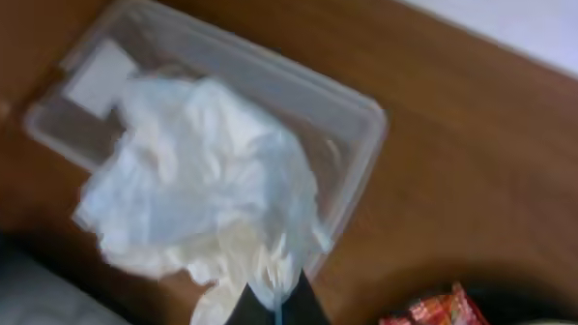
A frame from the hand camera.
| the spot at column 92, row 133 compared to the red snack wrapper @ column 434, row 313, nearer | The red snack wrapper @ column 434, row 313 |
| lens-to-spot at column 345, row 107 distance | 32.4cm |
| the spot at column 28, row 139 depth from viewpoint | 40.8cm |
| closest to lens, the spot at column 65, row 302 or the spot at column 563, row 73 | The spot at column 65, row 302 |
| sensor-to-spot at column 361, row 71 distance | 42.8cm |
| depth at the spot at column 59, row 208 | 38.2cm |
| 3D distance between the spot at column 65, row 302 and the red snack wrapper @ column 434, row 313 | 40.7cm |
